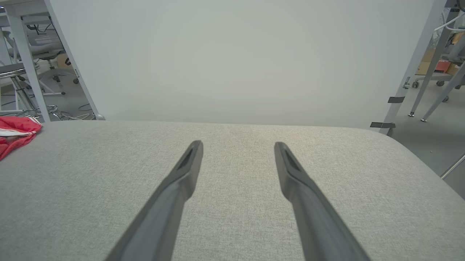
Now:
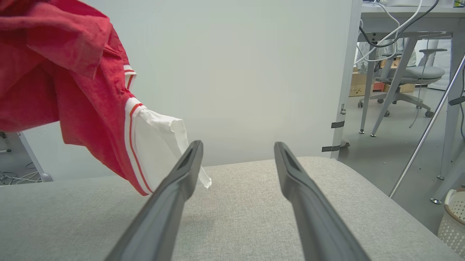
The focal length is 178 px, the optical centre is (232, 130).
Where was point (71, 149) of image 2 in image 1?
[123, 94]
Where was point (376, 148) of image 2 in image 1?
[425, 135]
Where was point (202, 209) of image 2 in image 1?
[252, 160]
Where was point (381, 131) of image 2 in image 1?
[434, 117]
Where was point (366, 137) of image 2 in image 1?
[414, 122]
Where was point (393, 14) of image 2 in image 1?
out of view
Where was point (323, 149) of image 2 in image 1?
[372, 124]
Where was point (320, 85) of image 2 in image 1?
[388, 52]
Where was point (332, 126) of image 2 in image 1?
[390, 100]
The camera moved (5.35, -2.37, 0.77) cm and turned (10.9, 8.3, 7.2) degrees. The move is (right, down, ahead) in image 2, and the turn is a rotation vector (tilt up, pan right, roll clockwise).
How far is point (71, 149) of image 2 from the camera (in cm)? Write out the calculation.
Same point in image 1: (123, 94)
Lens distortion: too large to triangulate
Estimated depth ~ 66.5 cm
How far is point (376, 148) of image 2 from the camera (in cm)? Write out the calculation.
Same point in image 1: (425, 135)
Lens distortion: too large to triangulate
Estimated depth ~ 129.7 cm
